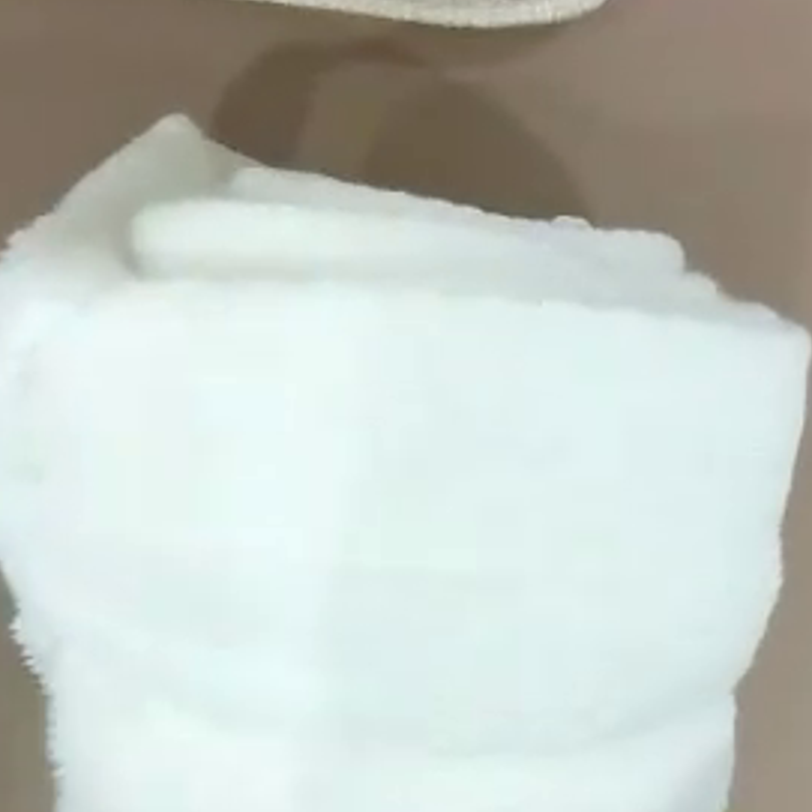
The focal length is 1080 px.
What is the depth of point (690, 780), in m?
0.095
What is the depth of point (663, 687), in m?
0.089
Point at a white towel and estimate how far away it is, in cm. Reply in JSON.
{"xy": [373, 498], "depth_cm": 7.8}
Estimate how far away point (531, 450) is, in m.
0.078
